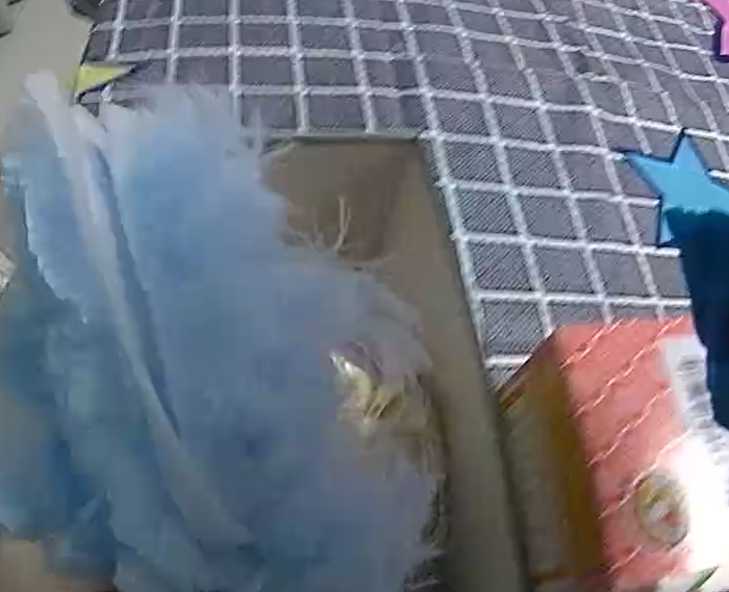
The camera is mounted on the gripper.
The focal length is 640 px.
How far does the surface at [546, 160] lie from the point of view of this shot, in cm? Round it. Seen from the camera, the surface at [546, 160] lies at a depth of 41 centimeters.
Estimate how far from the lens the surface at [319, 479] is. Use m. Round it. The camera sees the surface at [319, 479] at a depth of 0.08 meters.
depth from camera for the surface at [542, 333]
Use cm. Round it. From the viewpoint of this photo, the surface at [542, 333] is 35 centimeters away.
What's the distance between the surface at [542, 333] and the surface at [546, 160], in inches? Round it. Between the surface at [542, 333] and the surface at [546, 160], the distance is 5 inches.
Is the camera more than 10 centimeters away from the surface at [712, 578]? Yes
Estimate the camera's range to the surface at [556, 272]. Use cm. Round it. The range from the camera to the surface at [556, 272] is 37 centimeters.
